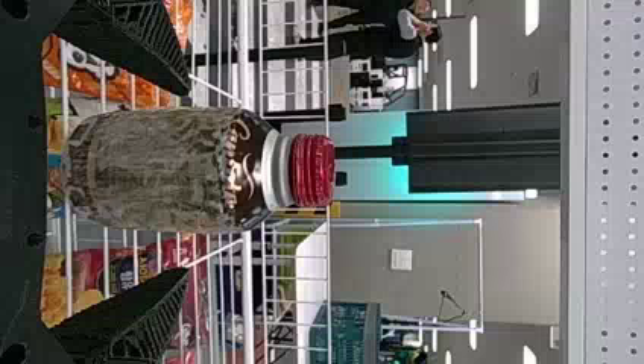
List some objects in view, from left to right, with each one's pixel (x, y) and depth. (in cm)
orange snack bag: [84, 69]; 33.9 cm
bottle with red cap: [183, 169]; 14.4 cm
teal plastic crate: [356, 331]; 119.0 cm
white perforated metal panel: [605, 319]; 32.0 cm

